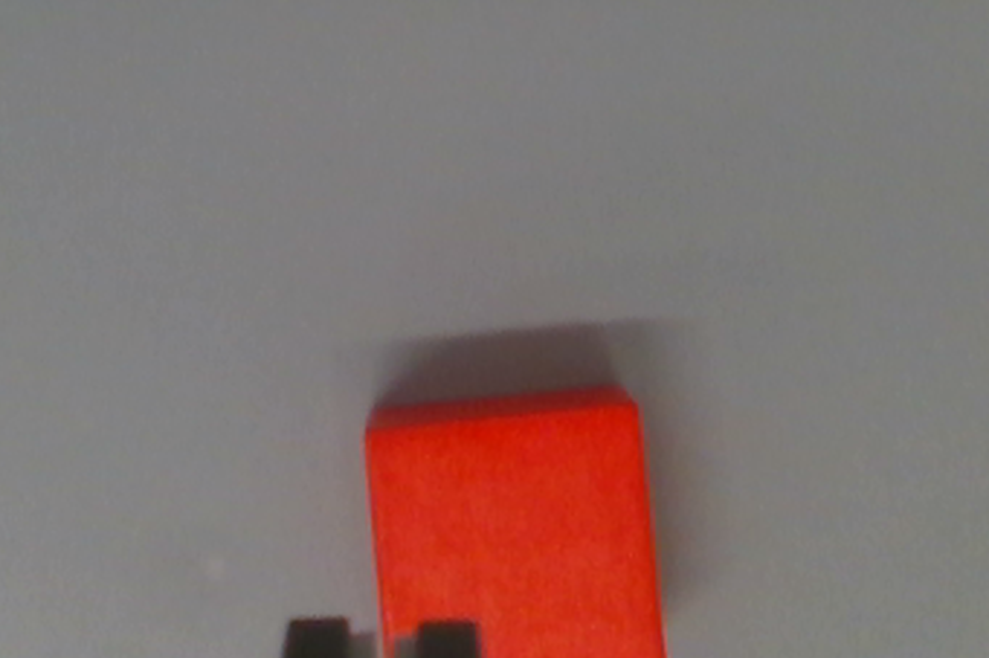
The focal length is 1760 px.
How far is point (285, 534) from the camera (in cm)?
30.3
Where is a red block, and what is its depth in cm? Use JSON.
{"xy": [509, 502], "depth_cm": 28.4}
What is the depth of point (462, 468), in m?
0.28
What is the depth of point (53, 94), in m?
0.30
